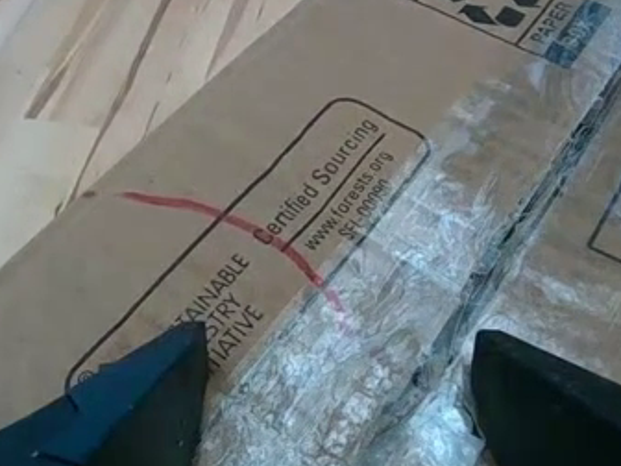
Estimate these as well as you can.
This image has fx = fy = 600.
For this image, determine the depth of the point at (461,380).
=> 11.1 centimeters
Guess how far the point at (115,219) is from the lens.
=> 13.0 centimeters
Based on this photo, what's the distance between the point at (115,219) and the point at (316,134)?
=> 5.1 centimeters
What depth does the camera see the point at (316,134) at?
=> 14.4 centimeters
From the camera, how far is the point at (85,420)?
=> 6.7 centimeters
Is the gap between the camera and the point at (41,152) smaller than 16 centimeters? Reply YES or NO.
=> NO
